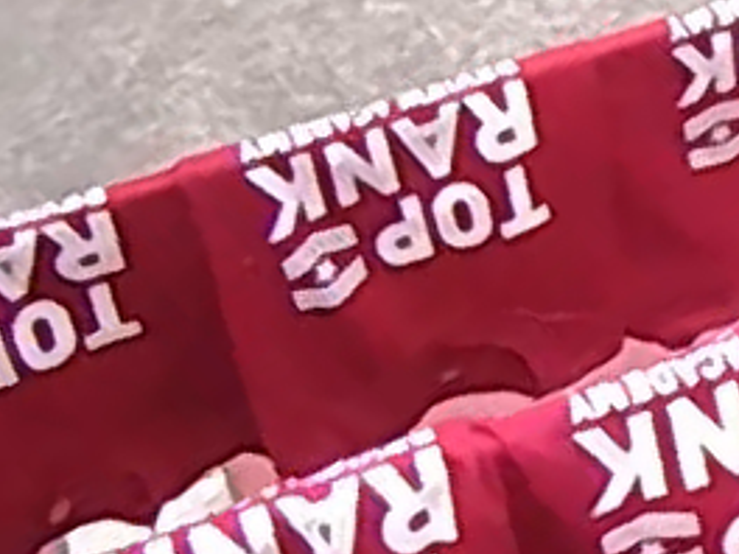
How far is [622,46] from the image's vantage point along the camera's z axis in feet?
4.459

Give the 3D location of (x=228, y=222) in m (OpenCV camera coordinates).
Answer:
(-0.111, -0.044, 1.353)

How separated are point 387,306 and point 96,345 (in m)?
0.242

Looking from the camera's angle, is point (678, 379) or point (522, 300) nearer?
point (678, 379)

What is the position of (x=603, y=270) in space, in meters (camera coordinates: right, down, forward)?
(0.211, -0.006, 1.500)

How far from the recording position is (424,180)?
4.493ft

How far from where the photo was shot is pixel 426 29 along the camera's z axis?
2500 mm

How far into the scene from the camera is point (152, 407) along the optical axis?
1463 mm

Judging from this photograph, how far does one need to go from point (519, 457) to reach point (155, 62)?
1490 millimetres

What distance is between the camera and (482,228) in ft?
4.638

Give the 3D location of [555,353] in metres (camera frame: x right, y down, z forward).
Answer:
(0.172, 0.071, 1.545)

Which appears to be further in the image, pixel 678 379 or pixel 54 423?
pixel 54 423

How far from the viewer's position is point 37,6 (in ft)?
8.493

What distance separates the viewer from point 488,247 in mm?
1432

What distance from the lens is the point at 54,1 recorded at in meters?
2.595

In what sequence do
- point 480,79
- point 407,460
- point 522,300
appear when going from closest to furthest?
point 407,460 < point 480,79 < point 522,300

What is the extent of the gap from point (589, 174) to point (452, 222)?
0.417 ft

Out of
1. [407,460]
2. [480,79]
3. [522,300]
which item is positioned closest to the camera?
[407,460]

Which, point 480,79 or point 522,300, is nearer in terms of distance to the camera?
point 480,79

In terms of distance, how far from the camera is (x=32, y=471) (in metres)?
1.460

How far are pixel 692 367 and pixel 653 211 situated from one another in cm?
39.6

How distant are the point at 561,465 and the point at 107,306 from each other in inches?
17.67

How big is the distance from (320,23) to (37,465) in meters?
1.227
